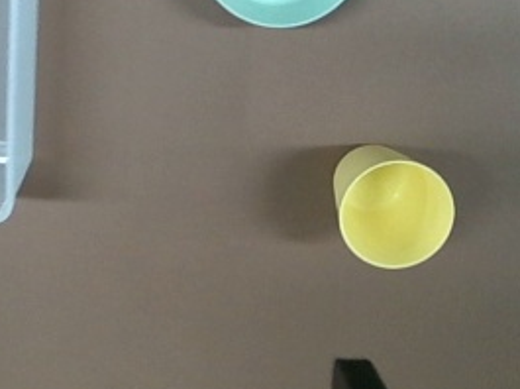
Should a person facing the camera turn left to look at the cup? Answer: Yes
Would tapping the cup from the right move it closer to the middle of the image? Answer: Yes
